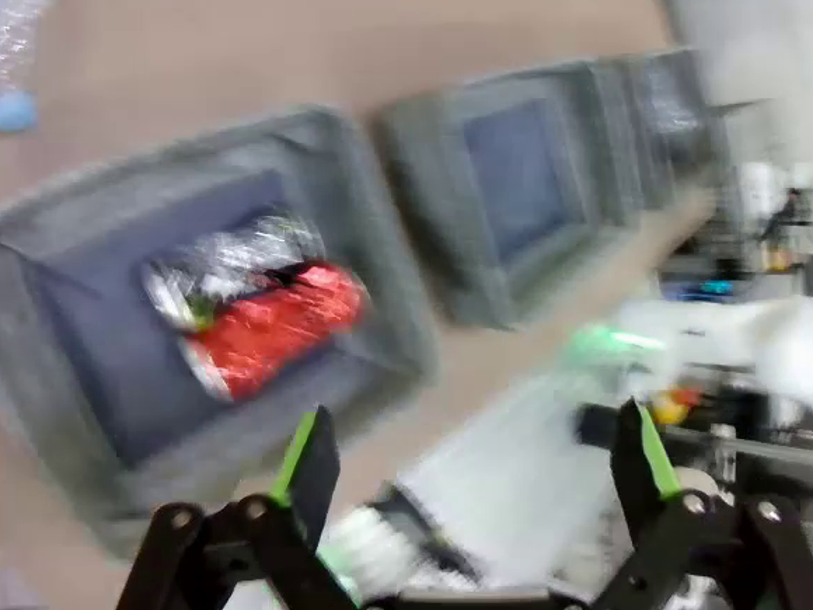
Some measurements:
How wide is the crushed red can at [265, 330] from the gripper's point of view? 2.0 in
